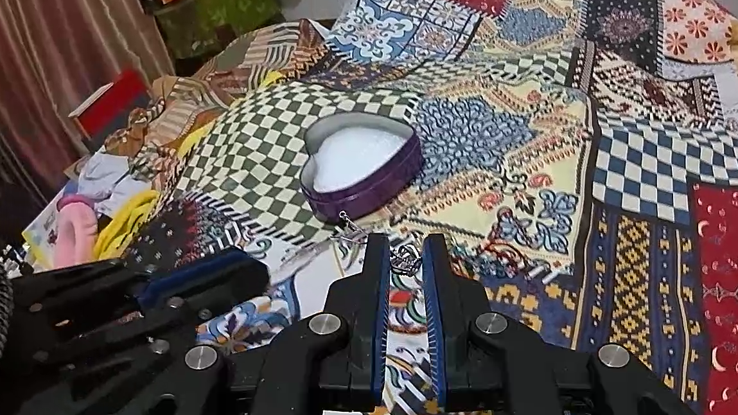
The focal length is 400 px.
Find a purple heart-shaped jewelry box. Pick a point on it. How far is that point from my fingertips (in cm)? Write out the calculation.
Where the fingertips would meet: pixel (401, 258), depth: about 12.9 cm
Purple heart-shaped jewelry box: pixel (387, 180), depth: about 30.2 cm
Forward = object depth - fingertip depth = 30.2 - 12.9 = 17.3 cm
Right of the fingertips: about -0.9 cm
Down from the fingertips: about -1.3 cm
Distance = sqrt(forward^2 + right^2 + down^2) = sqrt(17.3^2 + (-0.9)^2 + (-1.3)^2) = 17.4 cm
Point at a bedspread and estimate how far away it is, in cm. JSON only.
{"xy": [602, 175], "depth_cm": 26.5}
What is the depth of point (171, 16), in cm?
149.6
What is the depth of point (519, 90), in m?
0.389
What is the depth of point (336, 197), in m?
0.287
